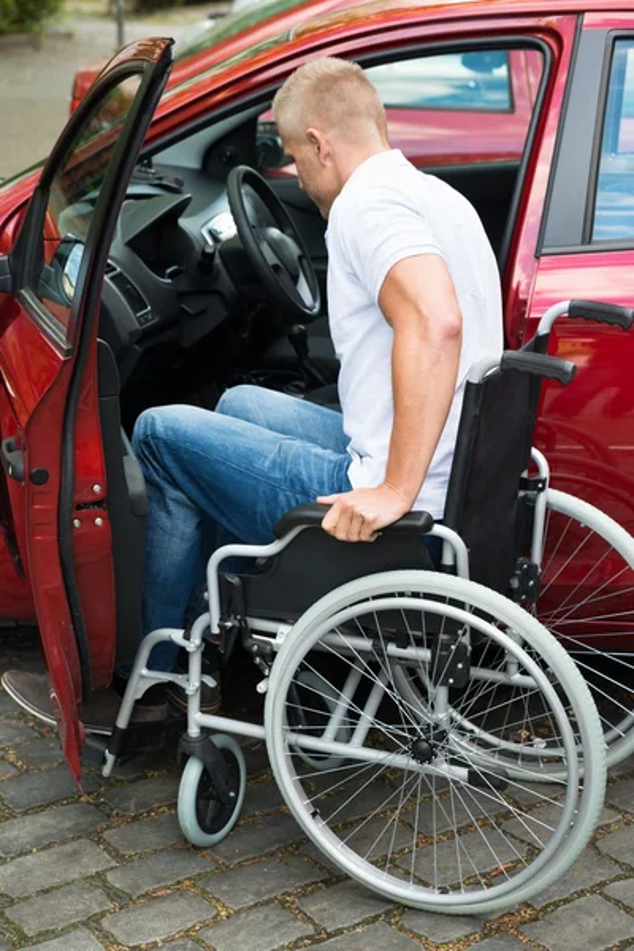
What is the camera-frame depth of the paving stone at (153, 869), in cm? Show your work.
Edge pixels: (113, 886), (209, 853)
Physical span across the line of sight ≈ 21.8 cm
Apparent span = √((209 − 113)² + (886 − 853)²) = 102 px
Focal length ≈ 1440 px
Depth = focal length × physical span ÷ apparent span = 1440 × 21.8 ÷ 102 = 307.8 cm
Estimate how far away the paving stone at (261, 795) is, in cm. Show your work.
Edge pixels: (243, 807), (282, 800)
Physical span across the line of sight ≈ 9.4 cm
Apparent span = √((282 − 243)² + (807 − 800)²) = 40 px
Depth = focal length × physical span ÷ apparent span = 1440 × 9.4 ÷ 40 = 338.4 cm
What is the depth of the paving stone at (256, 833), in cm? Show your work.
Edge pixels: (207, 852), (301, 832)
Physical span across the line of sight ≈ 21.6 cm
Apparent span = √((301 − 207)² + (852 − 832)²) = 96 px
Depth = focal length × physical span ÷ apparent span = 1440 × 21.6 ÷ 96 = 324.0 cm
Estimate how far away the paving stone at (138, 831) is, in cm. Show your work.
Edge pixels: (107, 843), (177, 825)
Physical span across the line of sight ≈ 16.4 cm
Apparent span = √((177 − 107)² + (843 − 825)²) = 72 px
Depth = focal length × physical span ÷ apparent span = 1440 × 16.4 ÷ 72 = 328.0 cm
